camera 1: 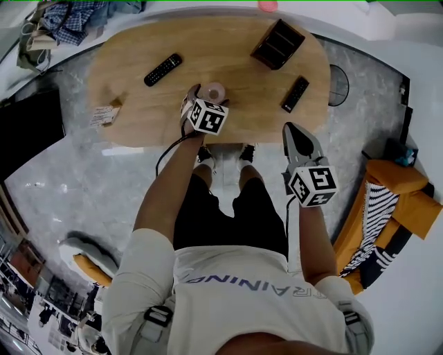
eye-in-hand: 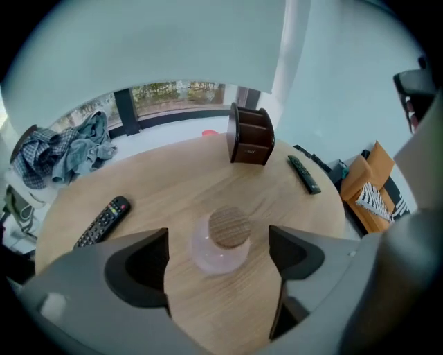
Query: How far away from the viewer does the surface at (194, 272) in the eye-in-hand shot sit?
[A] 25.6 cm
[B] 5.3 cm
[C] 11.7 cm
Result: [C]
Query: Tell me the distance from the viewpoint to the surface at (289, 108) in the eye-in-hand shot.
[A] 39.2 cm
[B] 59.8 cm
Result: [B]
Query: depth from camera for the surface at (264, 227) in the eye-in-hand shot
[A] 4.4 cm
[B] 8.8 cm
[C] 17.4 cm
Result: [C]
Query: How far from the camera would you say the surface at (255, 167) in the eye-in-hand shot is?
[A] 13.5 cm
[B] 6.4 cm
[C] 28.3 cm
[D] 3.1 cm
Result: [C]
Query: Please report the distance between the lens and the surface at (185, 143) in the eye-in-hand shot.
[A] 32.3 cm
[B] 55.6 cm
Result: [A]
